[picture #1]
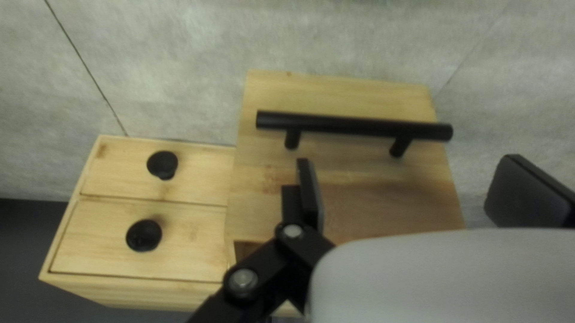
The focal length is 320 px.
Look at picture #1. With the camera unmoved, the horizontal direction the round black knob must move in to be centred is right.
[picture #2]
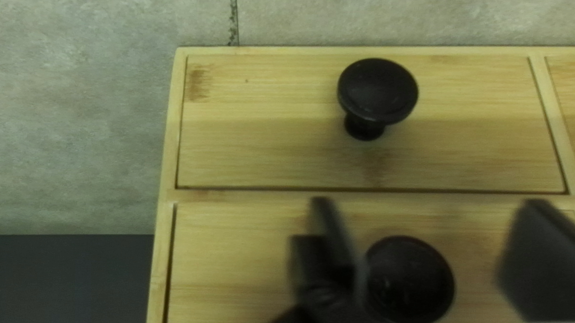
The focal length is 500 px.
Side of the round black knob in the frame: right.
